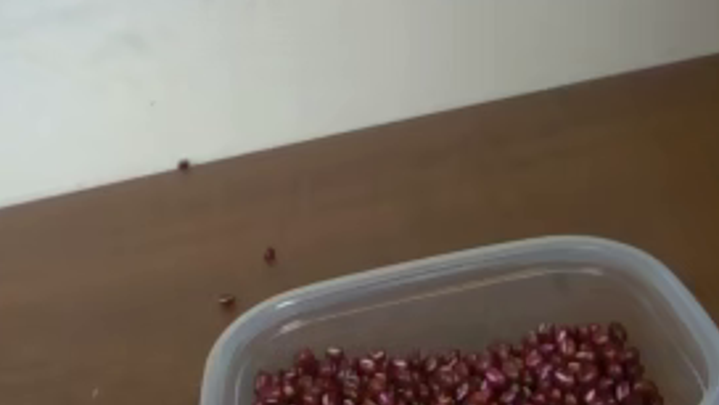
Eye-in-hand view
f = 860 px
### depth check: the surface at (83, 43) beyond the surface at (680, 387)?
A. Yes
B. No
A

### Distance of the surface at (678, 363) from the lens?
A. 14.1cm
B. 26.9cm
B

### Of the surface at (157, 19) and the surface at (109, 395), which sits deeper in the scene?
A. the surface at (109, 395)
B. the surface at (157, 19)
B

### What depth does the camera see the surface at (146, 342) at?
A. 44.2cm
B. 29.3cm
A

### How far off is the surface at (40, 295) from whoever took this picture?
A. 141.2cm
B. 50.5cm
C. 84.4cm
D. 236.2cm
B

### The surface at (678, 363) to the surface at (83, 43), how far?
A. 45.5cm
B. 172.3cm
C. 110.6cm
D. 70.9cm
A

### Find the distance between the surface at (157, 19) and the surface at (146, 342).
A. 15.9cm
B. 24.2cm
B

